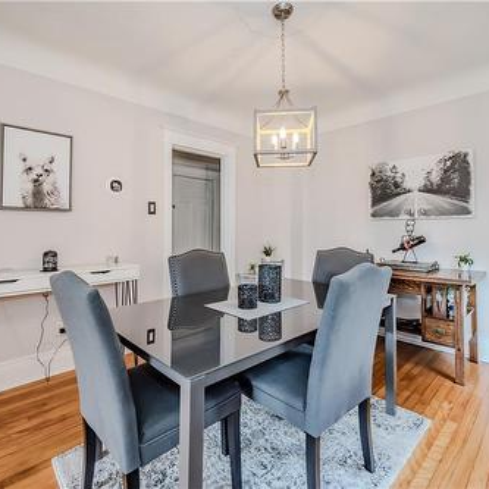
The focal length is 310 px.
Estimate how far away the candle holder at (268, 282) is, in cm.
170.9
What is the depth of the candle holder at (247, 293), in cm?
159.1
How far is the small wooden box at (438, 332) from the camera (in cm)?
243.9
